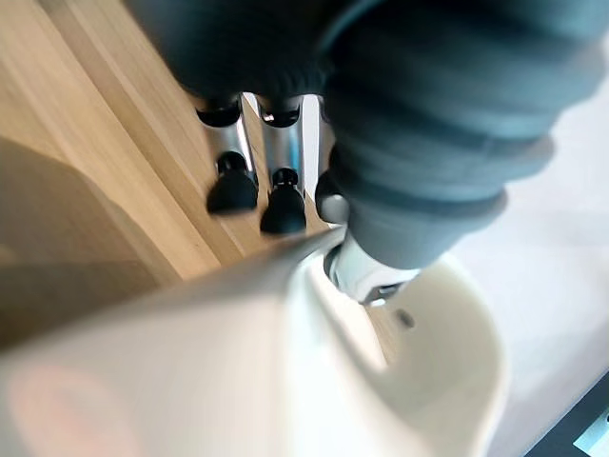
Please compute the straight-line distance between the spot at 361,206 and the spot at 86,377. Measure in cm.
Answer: approximately 9.9 centimeters
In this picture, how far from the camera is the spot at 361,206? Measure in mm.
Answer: approximately 63 millimeters
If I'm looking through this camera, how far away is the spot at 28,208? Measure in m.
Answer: approximately 0.149 meters
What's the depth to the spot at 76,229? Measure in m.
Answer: approximately 0.154 meters
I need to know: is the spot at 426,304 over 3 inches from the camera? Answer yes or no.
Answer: yes
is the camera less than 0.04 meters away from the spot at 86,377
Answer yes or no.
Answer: no
